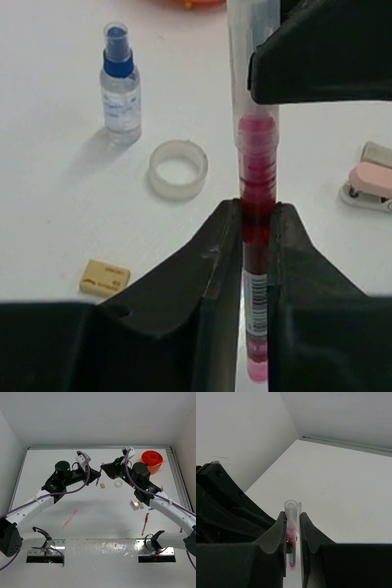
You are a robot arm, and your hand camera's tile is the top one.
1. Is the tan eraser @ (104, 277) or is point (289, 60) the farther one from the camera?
the tan eraser @ (104, 277)
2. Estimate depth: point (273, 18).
10.9 centimeters
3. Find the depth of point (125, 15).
56.1 centimeters
